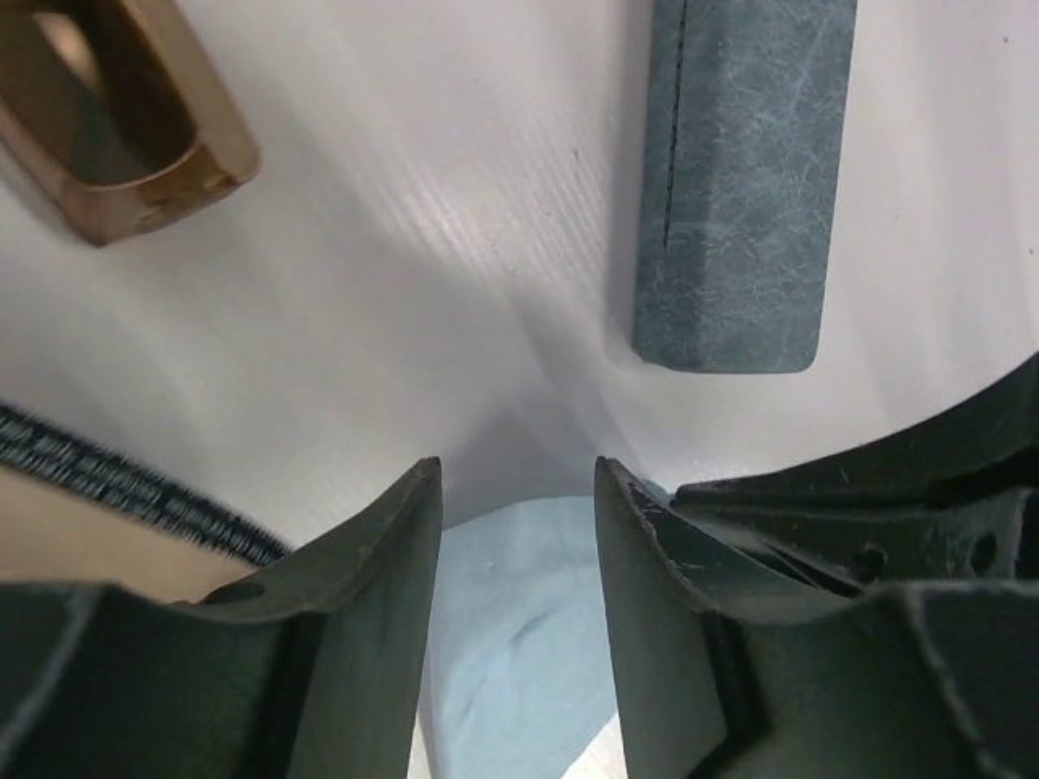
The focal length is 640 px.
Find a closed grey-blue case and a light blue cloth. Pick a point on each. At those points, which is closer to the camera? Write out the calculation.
Closed grey-blue case: pixel (739, 179), depth ≈ 20.3 cm
Light blue cloth: pixel (520, 649), depth ≈ 23.2 cm
Compare the depths: 20.3 < 23.2
Closer to the camera: closed grey-blue case
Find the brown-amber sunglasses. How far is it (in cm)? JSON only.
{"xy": [114, 146], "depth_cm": 13.7}
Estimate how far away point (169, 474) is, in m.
0.166
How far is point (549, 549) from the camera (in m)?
0.231
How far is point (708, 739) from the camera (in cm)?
6.7
